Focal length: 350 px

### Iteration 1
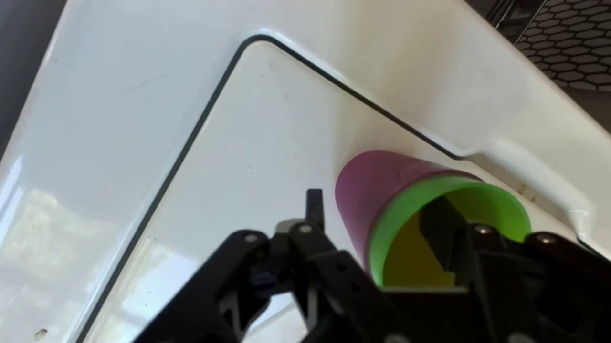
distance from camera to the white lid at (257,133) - 228 mm
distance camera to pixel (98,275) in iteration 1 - 244 mm

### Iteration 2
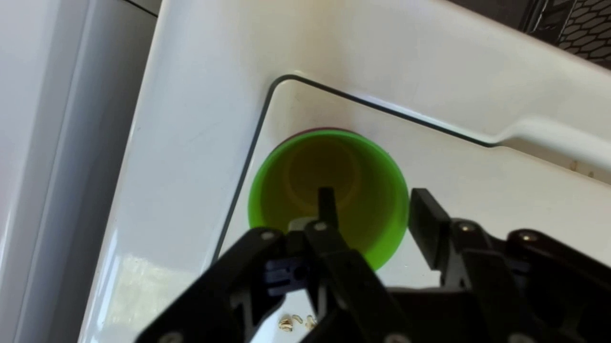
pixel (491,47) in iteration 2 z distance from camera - 253 mm

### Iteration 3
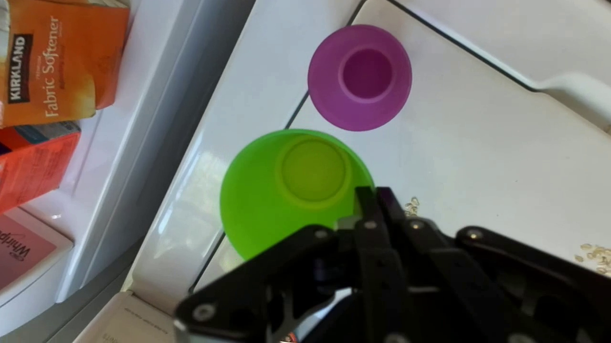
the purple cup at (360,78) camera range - 339 mm
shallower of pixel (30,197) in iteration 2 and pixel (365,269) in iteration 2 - pixel (365,269) in iteration 2
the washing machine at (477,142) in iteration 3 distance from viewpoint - 340 mm
